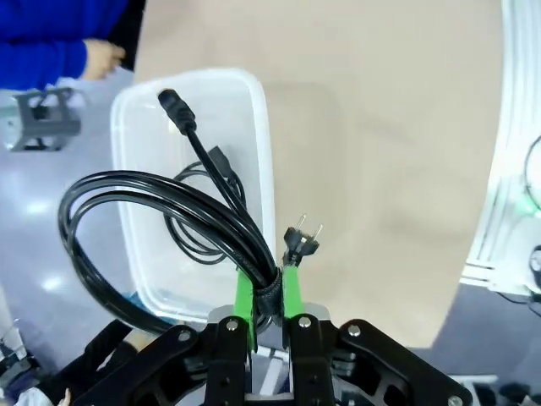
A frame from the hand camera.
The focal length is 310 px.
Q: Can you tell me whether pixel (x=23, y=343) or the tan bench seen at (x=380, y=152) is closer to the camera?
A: the tan bench seen at (x=380, y=152)
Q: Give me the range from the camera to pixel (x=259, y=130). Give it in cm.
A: 33.2 cm
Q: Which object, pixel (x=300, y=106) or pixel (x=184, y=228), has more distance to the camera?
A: pixel (x=184, y=228)
